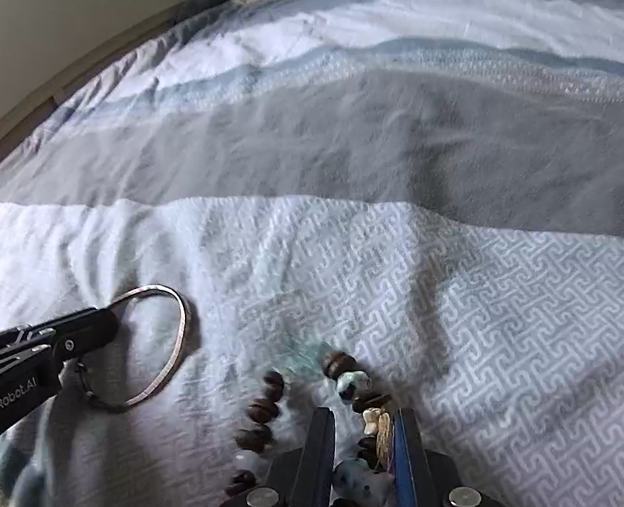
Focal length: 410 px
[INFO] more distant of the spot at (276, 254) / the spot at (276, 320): spot at (276, 254)
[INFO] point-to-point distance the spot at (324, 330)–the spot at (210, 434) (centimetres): 5.5
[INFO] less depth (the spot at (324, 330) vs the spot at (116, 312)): spot at (324, 330)
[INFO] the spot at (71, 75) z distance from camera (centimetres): 125.1
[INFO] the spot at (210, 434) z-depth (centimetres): 12.8
